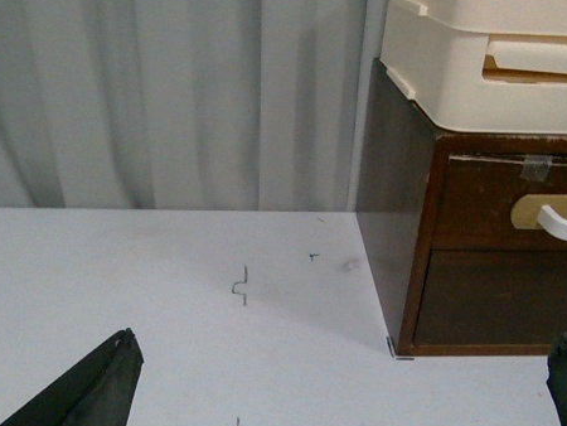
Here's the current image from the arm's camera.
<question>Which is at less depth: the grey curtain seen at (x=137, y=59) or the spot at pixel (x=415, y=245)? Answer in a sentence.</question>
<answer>Of the grey curtain seen at (x=137, y=59) and the spot at pixel (x=415, y=245), the one in front from the camera's view is the spot at pixel (x=415, y=245).</answer>
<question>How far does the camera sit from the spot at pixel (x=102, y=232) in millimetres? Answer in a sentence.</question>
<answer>The camera is separated from the spot at pixel (x=102, y=232) by 649 millimetres.</answer>
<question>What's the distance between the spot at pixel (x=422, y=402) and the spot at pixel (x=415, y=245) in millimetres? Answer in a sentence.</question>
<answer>As the crow flies, the spot at pixel (x=422, y=402) to the spot at pixel (x=415, y=245) is 134 millimetres.</answer>
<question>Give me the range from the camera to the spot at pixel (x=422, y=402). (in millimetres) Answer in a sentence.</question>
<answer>The camera depth at the spot at pixel (x=422, y=402) is 410 millimetres.</answer>
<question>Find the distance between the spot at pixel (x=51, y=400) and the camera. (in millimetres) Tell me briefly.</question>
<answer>The spot at pixel (x=51, y=400) sits 78 millimetres from the camera.</answer>
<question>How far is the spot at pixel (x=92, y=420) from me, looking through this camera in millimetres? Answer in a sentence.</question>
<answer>The camera depth at the spot at pixel (x=92, y=420) is 81 millimetres.</answer>
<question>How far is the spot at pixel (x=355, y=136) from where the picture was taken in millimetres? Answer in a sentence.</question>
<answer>Measured from the camera, the spot at pixel (x=355, y=136) is 646 millimetres away.</answer>
